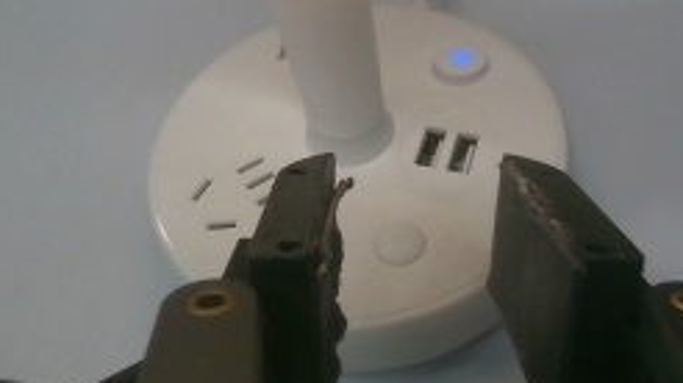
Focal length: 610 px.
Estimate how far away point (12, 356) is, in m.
0.170
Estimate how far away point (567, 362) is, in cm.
7.4
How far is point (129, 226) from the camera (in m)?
0.193
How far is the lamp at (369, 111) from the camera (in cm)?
18.0
